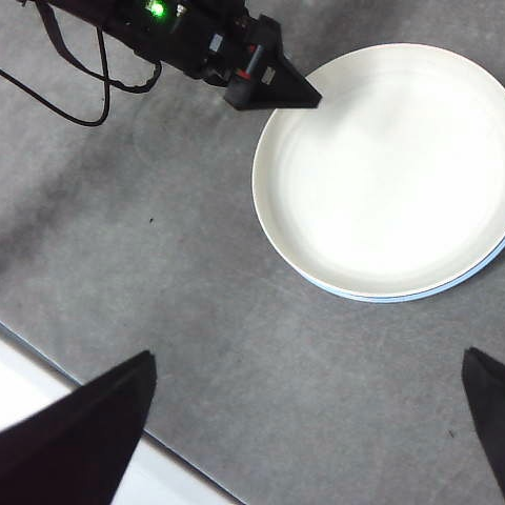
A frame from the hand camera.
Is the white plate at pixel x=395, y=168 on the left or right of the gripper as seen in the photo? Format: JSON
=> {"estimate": "right"}
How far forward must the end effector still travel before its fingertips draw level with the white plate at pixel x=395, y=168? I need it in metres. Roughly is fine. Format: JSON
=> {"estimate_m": 0.27}
